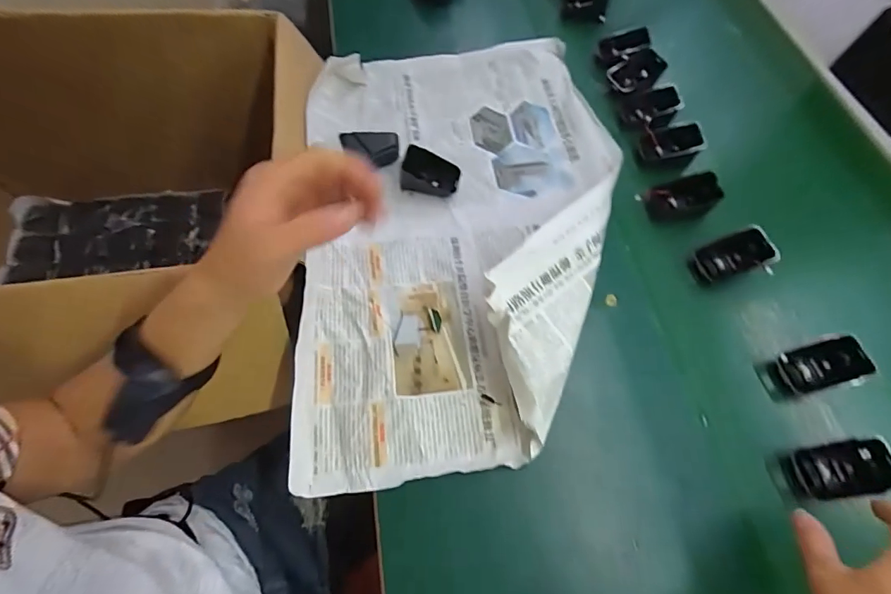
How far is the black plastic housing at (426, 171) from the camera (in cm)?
49.8
